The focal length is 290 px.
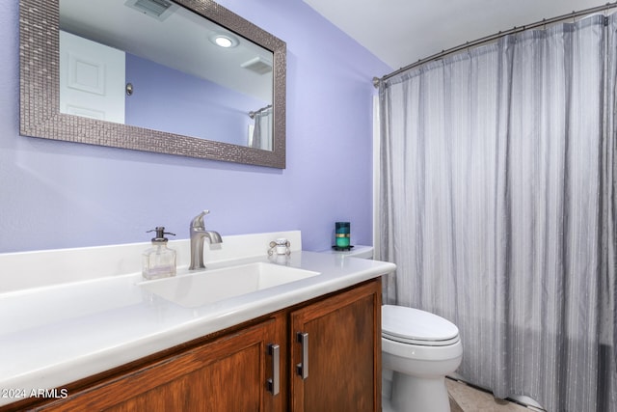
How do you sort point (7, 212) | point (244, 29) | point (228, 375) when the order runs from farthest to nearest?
point (244, 29), point (7, 212), point (228, 375)

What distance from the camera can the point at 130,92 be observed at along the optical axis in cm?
99

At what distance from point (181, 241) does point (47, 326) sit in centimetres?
55

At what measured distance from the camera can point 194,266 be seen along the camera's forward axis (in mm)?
1036

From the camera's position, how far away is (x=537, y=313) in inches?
59.4

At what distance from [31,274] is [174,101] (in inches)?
27.4

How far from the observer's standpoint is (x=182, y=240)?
42.5 inches

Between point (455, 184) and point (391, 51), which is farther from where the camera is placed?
point (391, 51)

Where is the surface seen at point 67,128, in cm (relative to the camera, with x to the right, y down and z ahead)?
(-71, -23, 86)

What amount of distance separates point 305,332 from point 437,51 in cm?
224

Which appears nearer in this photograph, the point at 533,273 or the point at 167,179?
the point at 167,179

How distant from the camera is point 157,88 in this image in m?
1.06

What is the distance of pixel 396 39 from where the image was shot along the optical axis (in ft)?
6.57

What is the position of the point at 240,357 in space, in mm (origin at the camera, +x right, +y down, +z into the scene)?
(-149, 331, 639)

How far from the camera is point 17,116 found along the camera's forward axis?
0.80m

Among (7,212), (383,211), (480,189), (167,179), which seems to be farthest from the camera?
(383,211)

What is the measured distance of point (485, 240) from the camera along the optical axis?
5.46ft

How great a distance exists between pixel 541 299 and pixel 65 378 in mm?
1895

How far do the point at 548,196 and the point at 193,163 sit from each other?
1.71 meters

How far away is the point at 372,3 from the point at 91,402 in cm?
202

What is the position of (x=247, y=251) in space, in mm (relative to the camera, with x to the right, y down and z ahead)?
(-267, 198, 1274)

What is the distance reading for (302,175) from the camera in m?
1.60

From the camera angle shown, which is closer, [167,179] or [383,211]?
[167,179]
